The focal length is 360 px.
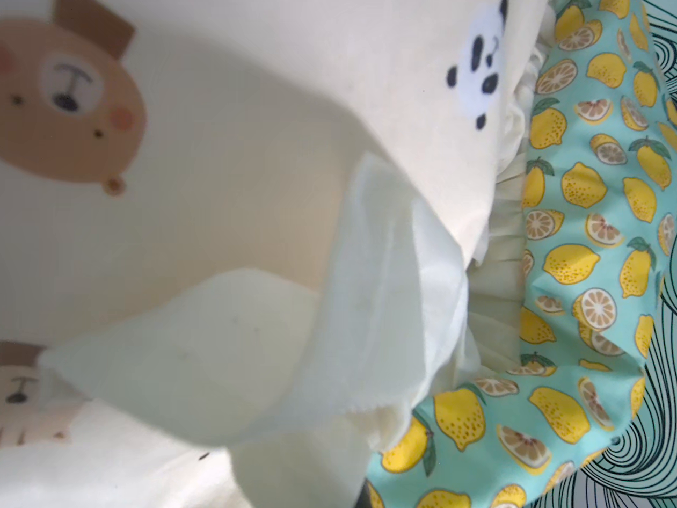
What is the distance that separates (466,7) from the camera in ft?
0.326

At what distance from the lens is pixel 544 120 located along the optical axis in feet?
0.703

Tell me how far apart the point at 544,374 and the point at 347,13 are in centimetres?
20.9

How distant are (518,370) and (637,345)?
0.068 m

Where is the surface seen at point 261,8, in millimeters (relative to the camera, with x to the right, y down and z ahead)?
(-15, -45, 72)

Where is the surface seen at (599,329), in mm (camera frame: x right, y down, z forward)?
(146, 40, 206)

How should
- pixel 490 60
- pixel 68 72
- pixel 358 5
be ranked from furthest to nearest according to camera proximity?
pixel 490 60
pixel 358 5
pixel 68 72

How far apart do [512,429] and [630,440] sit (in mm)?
558

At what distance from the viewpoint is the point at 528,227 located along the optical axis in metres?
0.219

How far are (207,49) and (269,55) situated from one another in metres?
0.013

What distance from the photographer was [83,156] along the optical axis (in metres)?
0.067

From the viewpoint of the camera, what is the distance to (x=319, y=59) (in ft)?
0.271

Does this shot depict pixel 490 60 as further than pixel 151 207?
Yes

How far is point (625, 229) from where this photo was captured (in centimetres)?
20.5

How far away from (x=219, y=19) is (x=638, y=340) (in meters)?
0.259

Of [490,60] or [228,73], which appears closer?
[228,73]

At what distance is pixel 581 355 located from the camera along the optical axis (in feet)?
0.688

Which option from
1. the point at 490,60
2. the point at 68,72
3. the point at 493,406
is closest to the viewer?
the point at 68,72

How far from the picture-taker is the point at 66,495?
0.321 ft

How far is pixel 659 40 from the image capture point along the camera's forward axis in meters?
0.513

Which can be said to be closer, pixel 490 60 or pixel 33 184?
pixel 33 184

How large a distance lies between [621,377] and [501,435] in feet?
0.258

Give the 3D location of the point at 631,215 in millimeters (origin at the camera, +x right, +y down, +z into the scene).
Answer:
(160, -19, 205)
